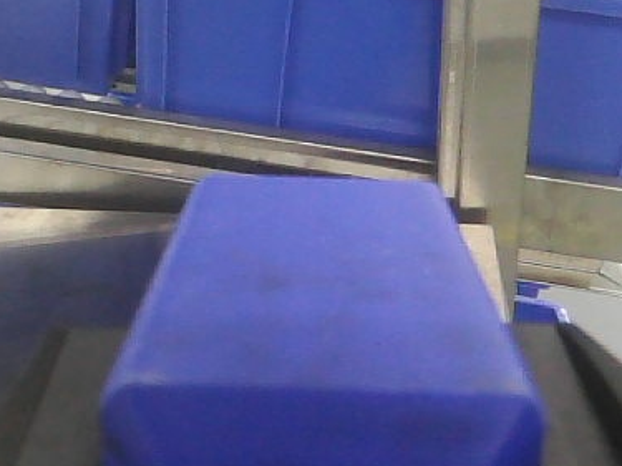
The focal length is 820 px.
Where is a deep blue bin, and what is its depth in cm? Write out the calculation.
Position in the image: (324, 413)
Edge pixels: (110, 379), (529, 379)
Apparent size = 529 - 110 = 419 px
Real size ≈ 3.9 cm
Distance from the camera = focal length × real size / apparent size = 820 × 3.9 / 419 = 7.6 cm
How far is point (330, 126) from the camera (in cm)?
68.6
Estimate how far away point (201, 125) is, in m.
0.669
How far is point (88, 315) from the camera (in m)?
0.512
